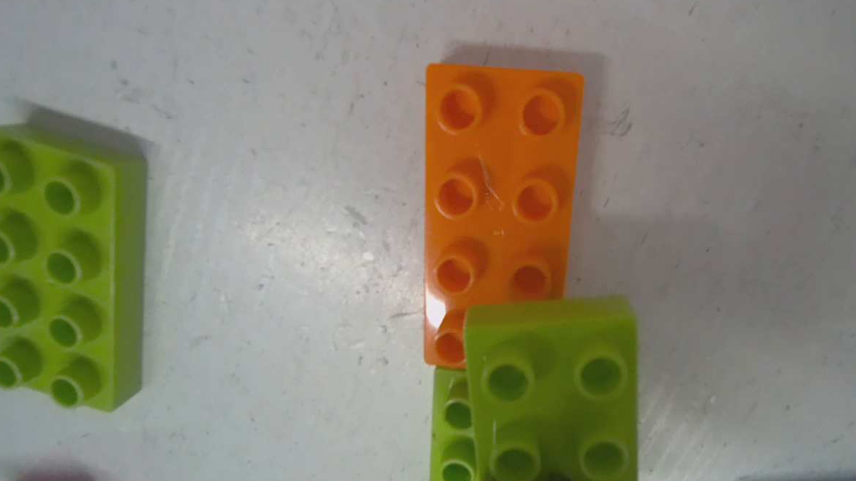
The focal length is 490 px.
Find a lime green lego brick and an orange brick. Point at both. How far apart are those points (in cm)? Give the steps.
Lime green lego brick: at (61, 240), depth: about 11.6 cm
Orange brick: at (502, 117), depth: about 9.9 cm
Offset in the image plane: about 10.6 cm
Depth offset = 11.6 - 9.9 = 1.7 cm
Straight-line distance = sqrt(offset in the image plane^2 + depth offset^2) = sqrt(10.6^2 + 1.7^2) = 10.7 cm
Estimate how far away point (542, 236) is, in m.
0.105
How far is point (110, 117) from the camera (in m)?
0.115
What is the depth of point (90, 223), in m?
0.115
